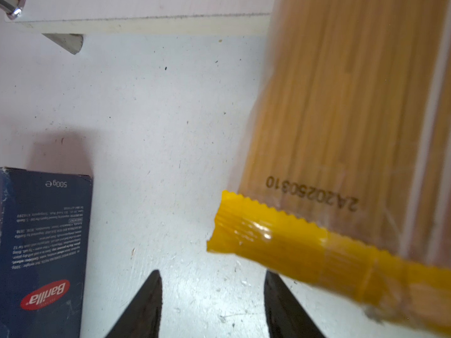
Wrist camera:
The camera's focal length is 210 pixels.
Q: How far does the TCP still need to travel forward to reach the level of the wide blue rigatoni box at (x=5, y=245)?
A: Around 0.054 m.
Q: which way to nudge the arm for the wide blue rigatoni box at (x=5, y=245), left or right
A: Left.
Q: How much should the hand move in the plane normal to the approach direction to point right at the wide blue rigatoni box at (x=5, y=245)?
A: Left by 0.151 m; down by 0.037 m.
